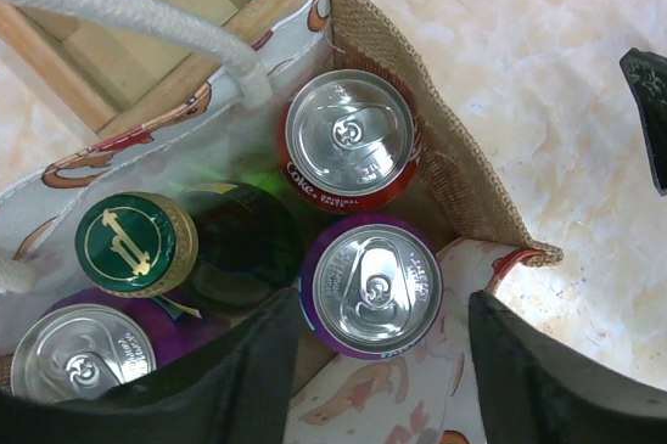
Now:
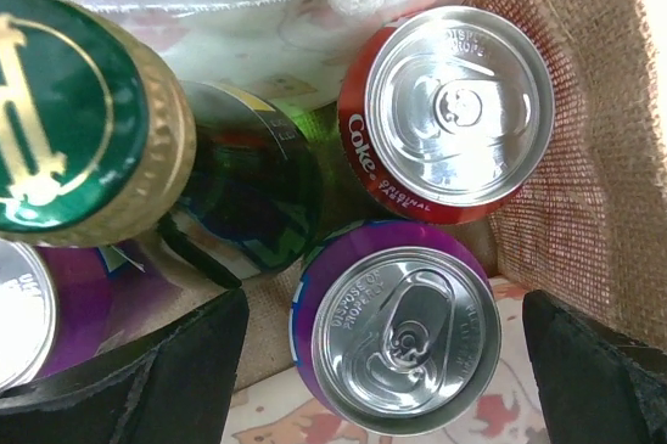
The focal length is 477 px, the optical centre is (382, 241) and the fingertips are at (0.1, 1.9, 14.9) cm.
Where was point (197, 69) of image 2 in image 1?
[184, 176]
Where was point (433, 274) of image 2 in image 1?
[378, 240]
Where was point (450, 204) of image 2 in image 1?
[370, 193]
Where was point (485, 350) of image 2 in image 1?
[431, 278]
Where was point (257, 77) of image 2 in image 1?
[223, 163]
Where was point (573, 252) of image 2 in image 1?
[464, 191]
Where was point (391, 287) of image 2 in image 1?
[354, 258]
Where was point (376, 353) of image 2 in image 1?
[360, 302]
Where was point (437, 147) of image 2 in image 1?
[346, 162]
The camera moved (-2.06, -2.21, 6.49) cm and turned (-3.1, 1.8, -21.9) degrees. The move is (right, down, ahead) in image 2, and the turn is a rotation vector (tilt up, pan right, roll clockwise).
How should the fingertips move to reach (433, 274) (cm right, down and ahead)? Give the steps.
In image 1: (378, 240)
Lens distortion: small
Corrected for the turn = (378, 240) rotated by (3.1, -1.8, 21.9) degrees = (369, 211)
Disparity in x = 369 - 433 = -64 px
Pixels from centre = 369 - 382 = -13 px
Depth = (focal length * move right - pixels from centre * move ahead) / disparity = (477 * (-2.06) - (-13) * 6.49) / (-64) = (-982.62 - (-84.37)) / (-64) = -898.25 / (-64) = 14.0 cm
Right of the camera = (x - centre x) * depth / focal length = (433 - 382) * 14.0 / 477 = 1.5 cm
Down from the camera = (y - centre y) * depth / focal length = (274 - 241) * 14.0 / 477 = 1.0 cm
From the fingertips = (right, down, depth) - fingertips = (1.5, 1.0, 14.0) - (0.1, 1.9, 14.9) = (1.4, -0.9, -0.9) cm
Between the fingers? maybe
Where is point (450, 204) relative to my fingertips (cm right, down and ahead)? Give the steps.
In image 1: (370, 193)
Lens distortion: small
Corrected for the turn = (370, 193) rotated by (3.1, -1.8, 21.9) degrees = (379, 163)
Disparity in x = 379 - 450 = -71 px
Pixels from centre = 379 - 382 = -3 px
Depth = (focal length * move right - pixels from centre * move ahead) / disparity = (477 * (-2.06) - (-3) * 6.49) / (-71) = (-982.62 - (-19.47)) / (-71) = -963.15 / (-71) = 13.6 cm
Right of the camera = (x - centre x) * depth / focal length = (450 - 382) * 13.6 / 477 = 1.9 cm
Down from the camera = (y - centre y) * depth / focal length = (204 - 241) * 13.6 / 477 = -1.1 cm
From the fingertips = (right, down, depth) - fingertips = (1.9, -1.1, 13.6) - (0.1, 1.9, 14.9) = (1.8, -3.0, -1.3) cm
Between the fingers? no
